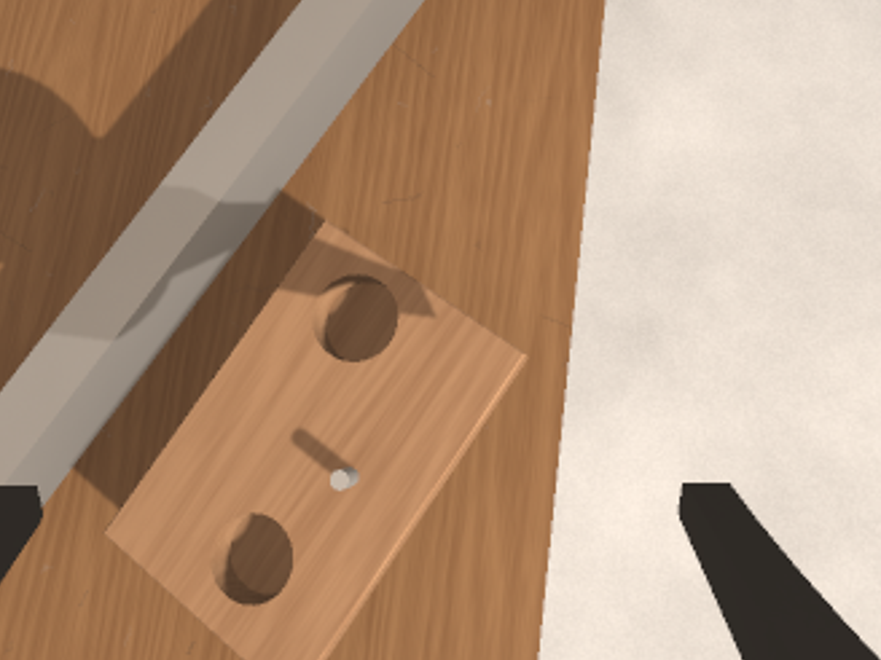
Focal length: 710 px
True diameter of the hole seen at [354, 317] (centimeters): 2.1
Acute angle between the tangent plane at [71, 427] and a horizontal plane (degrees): 90
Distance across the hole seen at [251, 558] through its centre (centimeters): 1.9
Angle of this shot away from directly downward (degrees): 10
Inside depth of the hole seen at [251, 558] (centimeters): 1.0
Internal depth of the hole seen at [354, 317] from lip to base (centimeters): 1.1
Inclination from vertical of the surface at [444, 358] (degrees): 90
